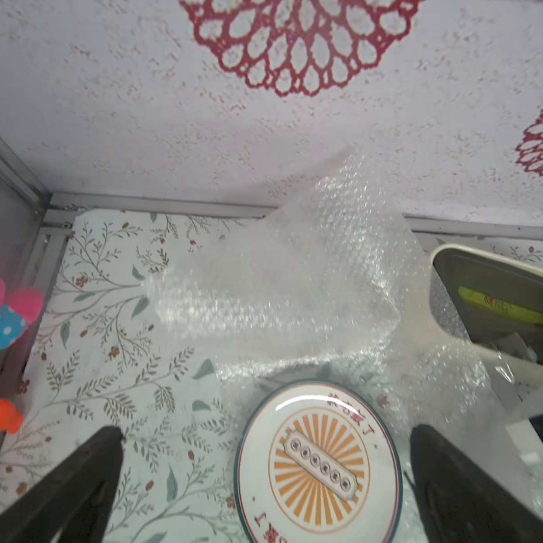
how far sideways is the plate at (317,466) from the tool tip 48mm to the right.
how far away is the plate at (317,466) from the camera in this shot 336mm.
Using the camera on my hand, how far up or down is the plate at (317,466) from where I point? 247mm down.
